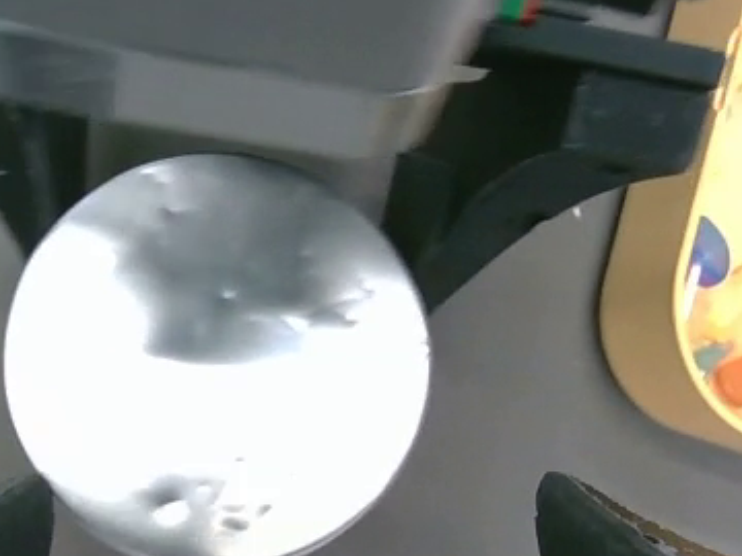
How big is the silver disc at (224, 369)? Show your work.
Real span ≈ 8.0 cm
Edges: (80, 205), (355, 519)
Span in pixels = √((355 - 80)² + (519 - 205)²) = 417 px
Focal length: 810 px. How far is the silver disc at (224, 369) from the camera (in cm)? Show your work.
Depth = focal length · real span / span in pixels = 810 · 8.0 / 417 = 15.5 cm
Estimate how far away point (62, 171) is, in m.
0.157
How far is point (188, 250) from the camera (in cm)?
15.6
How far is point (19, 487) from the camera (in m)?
0.139
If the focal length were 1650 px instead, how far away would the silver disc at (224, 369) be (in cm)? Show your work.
Depth = focal length · real span / span in pixels = 1650 · 8.0 / 417 = 31.7 cm
